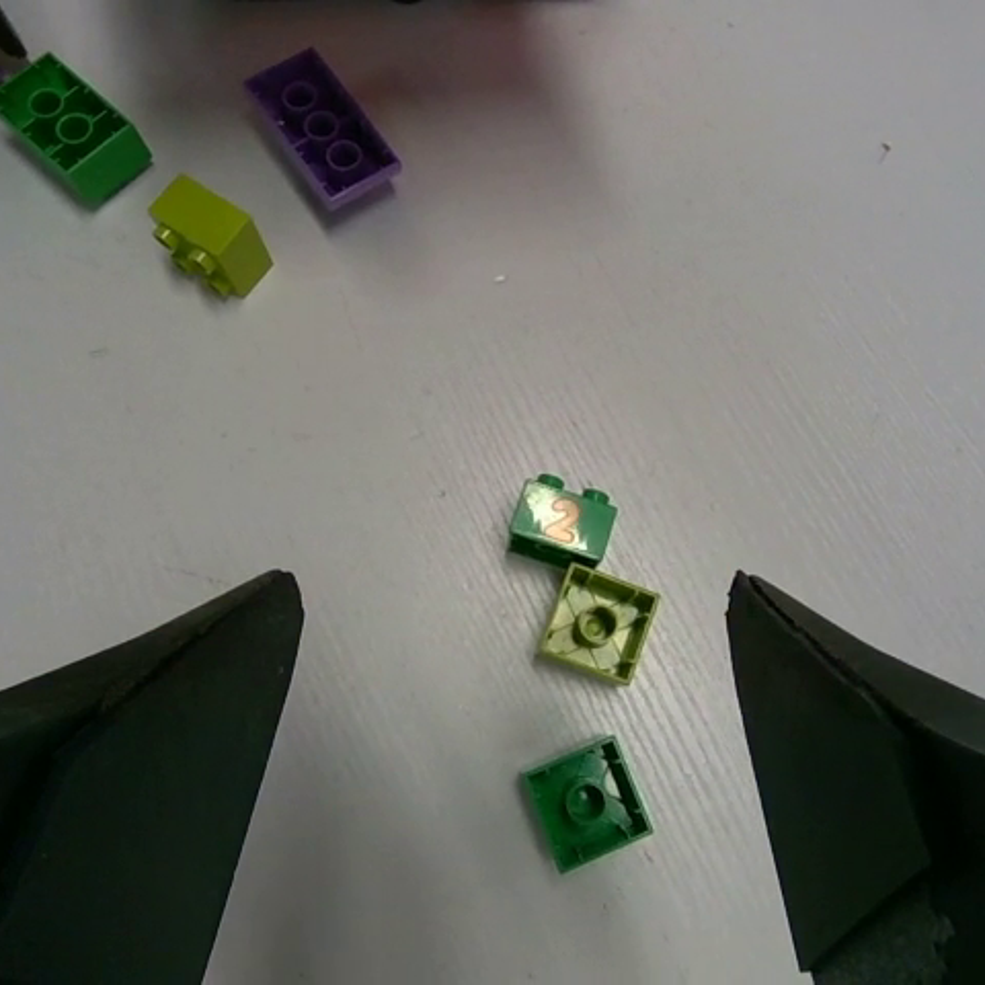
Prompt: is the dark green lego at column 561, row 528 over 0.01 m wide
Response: yes

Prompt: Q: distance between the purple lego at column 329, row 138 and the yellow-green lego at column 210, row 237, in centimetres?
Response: ~6.2 cm

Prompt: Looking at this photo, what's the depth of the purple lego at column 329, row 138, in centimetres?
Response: I'd say 30.3 cm.

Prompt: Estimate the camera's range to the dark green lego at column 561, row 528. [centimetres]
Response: Somewhere near 26.0 cm.

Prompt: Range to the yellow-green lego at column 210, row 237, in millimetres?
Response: Around 279 mm.

